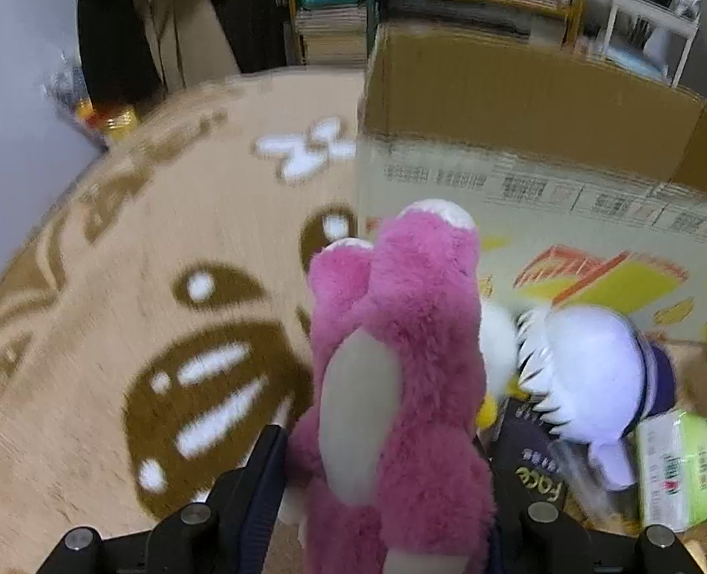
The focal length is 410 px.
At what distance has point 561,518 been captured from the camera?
0.065m

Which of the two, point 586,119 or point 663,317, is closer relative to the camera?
point 663,317

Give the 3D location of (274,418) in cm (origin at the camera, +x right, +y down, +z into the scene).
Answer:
(-4.1, 6.7, 20.1)

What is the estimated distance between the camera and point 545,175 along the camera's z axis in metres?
0.152

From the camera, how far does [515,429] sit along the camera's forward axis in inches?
6.55

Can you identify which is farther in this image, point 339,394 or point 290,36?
point 290,36

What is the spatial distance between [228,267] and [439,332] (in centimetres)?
19.4

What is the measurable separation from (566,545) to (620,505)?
0.139 m

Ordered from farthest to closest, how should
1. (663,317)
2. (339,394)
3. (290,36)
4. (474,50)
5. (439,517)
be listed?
(290,36) > (474,50) > (663,317) > (339,394) > (439,517)

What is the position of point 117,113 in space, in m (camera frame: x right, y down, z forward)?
(-0.623, -0.477, 0.887)

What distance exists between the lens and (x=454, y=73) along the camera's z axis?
25.0 cm

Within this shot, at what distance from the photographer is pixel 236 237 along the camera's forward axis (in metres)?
0.267

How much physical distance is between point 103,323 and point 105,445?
0.278 ft

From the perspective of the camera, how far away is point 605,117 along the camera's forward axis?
9.81 inches

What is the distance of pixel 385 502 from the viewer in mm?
75

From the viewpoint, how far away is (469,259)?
0.095 metres

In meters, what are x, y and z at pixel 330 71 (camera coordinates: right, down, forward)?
(-0.030, -0.266, 0.455)

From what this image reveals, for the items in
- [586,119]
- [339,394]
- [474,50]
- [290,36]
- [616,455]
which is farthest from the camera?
[290,36]

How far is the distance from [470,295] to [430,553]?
5.8 cm

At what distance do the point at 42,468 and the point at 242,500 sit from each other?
208 millimetres

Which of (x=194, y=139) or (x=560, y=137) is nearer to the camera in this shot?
(x=560, y=137)

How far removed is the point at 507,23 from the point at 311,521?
1101mm

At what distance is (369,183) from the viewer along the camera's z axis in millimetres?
170
